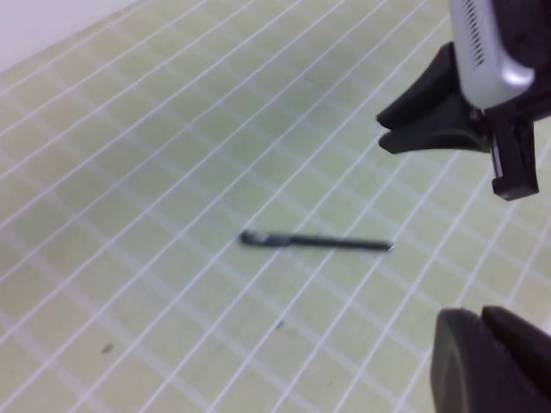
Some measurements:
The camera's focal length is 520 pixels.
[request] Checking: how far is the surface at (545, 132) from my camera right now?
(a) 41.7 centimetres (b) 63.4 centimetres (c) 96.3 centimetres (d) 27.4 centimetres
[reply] b
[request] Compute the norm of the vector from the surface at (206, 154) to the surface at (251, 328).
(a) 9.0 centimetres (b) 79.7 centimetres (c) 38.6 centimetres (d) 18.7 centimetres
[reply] d
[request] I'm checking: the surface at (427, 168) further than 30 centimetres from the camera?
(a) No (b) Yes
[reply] b
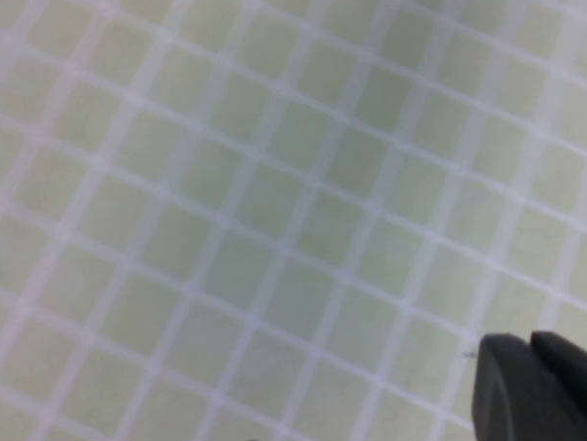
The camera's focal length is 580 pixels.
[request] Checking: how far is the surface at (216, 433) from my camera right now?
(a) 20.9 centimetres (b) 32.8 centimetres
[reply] b
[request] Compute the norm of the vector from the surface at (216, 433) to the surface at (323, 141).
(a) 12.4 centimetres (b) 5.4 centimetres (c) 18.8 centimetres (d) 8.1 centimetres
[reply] c
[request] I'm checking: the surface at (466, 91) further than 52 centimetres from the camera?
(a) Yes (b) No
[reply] b
